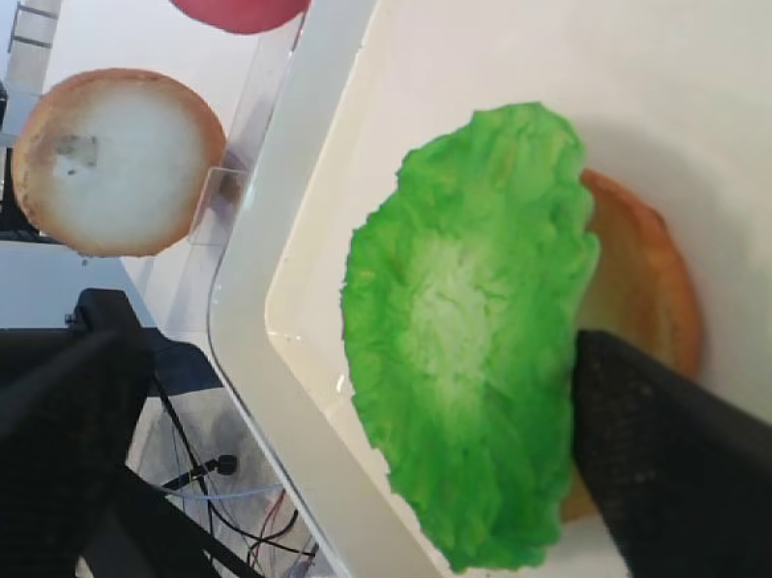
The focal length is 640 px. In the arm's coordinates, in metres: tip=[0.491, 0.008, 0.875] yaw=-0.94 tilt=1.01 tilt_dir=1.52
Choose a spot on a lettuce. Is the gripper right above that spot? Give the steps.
Lettuce: at (468, 327)
Spot straight below the gripper: (423, 371)
Offset right in the picture ~ 0.011 m
Offset up in the picture ~ 0.009 m
Picture right, in the arm's axes = (cos(yaw), sin(yaw)) = (cos(-0.94), sin(-0.94)) = (0.590, -0.808)
Picture up, in the arm's axes = (-sin(yaw), cos(yaw)) = (0.808, 0.590)
Move = offset right * picture right + offset up * picture up = 0.011 * (0.590, -0.808) + 0.009 * (0.808, 0.590) = (0.014, -0.004) m
Goal = tip + move = (0.491, 0.008) + (0.014, -0.004) = (0.505, 0.004) m
Length of the move = sqrt(0.014**2 + (-0.004)**2) = 0.015 m
Lined up (within 0.02 m)? 0.015 < 0.02, so yes
